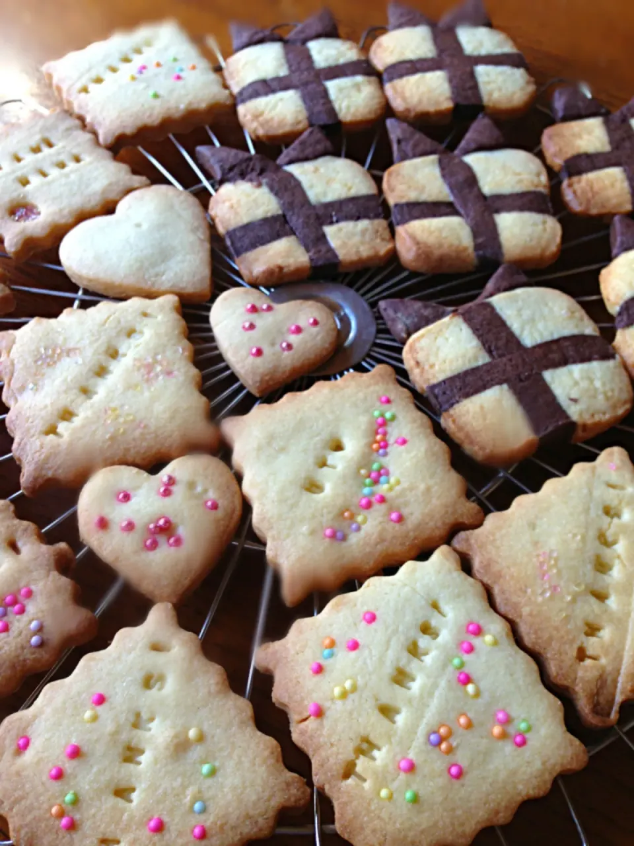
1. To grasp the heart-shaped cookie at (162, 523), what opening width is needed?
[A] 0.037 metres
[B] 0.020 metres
[A]
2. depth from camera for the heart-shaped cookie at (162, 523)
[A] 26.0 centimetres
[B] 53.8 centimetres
[A]
